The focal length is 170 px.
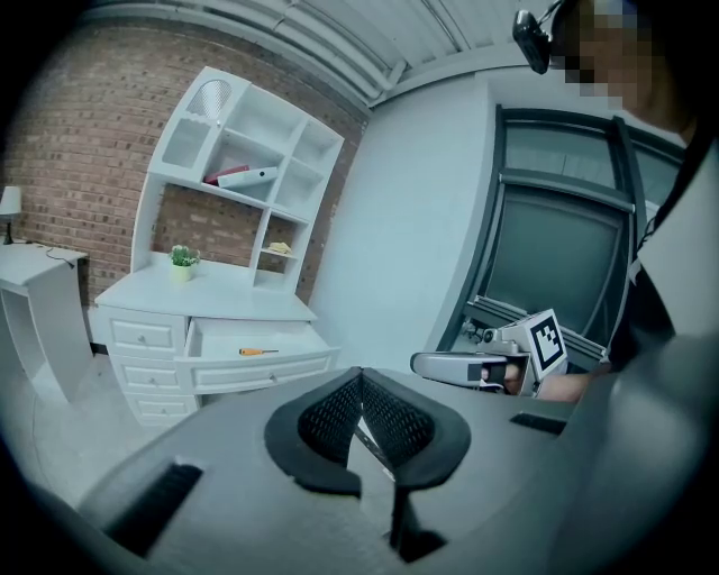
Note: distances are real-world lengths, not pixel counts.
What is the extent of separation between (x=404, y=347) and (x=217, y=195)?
1502 mm

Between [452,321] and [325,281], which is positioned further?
[325,281]

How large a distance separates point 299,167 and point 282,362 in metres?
1.129

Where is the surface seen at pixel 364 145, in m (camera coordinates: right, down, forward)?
(0.045, -1.294, 1.311)

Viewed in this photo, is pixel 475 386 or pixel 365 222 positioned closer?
pixel 475 386

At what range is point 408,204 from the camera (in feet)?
3.068

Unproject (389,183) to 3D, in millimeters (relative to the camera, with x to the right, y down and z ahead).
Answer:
(203, -697, 1056)

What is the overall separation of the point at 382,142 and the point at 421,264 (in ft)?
3.704

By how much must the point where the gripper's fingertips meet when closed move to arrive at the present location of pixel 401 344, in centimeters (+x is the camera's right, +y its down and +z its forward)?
(21.6, 26.5, 75.7)

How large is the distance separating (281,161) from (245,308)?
2.894 ft

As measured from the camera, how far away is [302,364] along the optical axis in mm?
605

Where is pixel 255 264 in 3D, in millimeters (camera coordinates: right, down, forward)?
(-625, -124, 925)

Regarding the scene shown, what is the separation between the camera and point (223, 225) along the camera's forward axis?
94.5 cm

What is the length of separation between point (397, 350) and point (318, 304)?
0.846 metres

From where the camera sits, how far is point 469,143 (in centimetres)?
67.4

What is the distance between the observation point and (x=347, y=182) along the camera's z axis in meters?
1.409

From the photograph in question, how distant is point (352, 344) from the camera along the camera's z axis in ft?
3.691

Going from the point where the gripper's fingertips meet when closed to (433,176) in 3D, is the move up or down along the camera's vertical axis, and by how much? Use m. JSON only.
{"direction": "up", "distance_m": 0.672}

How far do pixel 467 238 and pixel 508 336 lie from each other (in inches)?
27.65

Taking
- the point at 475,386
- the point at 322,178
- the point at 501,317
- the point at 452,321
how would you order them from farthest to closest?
the point at 322,178, the point at 452,321, the point at 501,317, the point at 475,386

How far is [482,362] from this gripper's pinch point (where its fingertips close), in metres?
0.132

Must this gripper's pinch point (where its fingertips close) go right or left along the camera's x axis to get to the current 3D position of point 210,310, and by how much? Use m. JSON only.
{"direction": "left", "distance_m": 0.626}

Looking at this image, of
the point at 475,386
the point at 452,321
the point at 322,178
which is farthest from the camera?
the point at 322,178

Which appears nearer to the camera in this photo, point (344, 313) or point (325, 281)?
point (344, 313)

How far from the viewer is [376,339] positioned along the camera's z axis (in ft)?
3.232

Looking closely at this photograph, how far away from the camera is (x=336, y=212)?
57.42 inches

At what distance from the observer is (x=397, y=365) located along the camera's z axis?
2.838 ft
